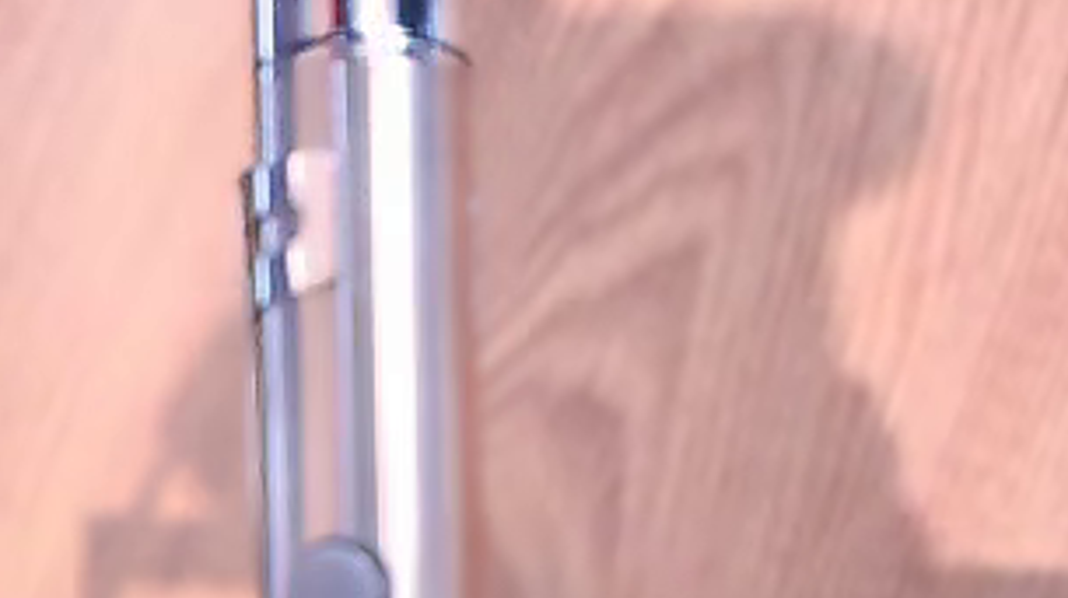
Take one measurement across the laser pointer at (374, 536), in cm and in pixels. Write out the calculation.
Physical span ≈ 1.3 cm
Edges: (259, 541), (458, 533)
Span in pixels = sqrt((458 - 259)^2 + (541 - 533)^2) = 199 px
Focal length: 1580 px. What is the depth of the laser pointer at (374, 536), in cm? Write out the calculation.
Depth = focal length * physical span / span in pixels = 1580 * 1.3 / 199 = 10.3 cm
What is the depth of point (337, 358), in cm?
10.5
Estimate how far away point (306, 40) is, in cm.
10.9
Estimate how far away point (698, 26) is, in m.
0.274
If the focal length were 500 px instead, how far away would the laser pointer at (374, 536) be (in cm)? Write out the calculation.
Depth = focal length * physical span / span in pixels = 500 * 1.3 / 199 = 3.3 cm
